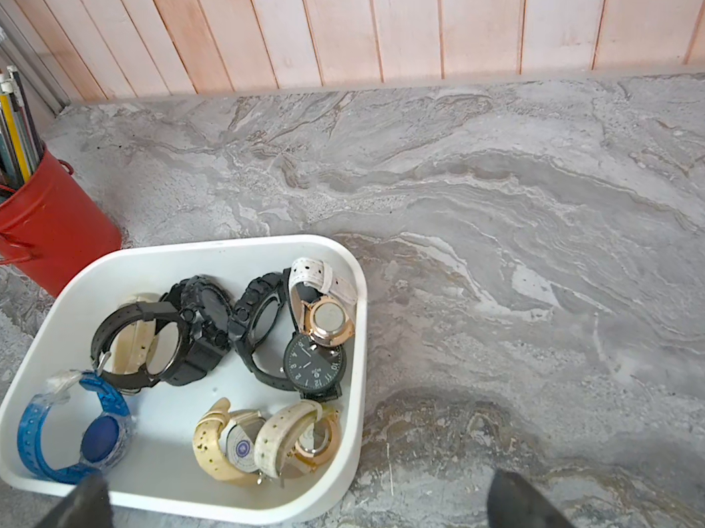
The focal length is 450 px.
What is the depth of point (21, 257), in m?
0.401
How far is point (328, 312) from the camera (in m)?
0.288
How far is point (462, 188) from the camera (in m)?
0.383
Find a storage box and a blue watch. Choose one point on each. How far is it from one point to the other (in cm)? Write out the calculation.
Storage box: pixel (159, 479), depth ~ 30.5 cm
Blue watch: pixel (106, 438), depth ~ 31.8 cm
Offset across the image ~ 4.7 cm
Depth offset = 31.8 - 30.5 = 1.3 cm
Total distance = sqrt(offset across the image**2 + depth offset**2) = sqrt(4.7**2 + 1.3**2) = 4.9 cm
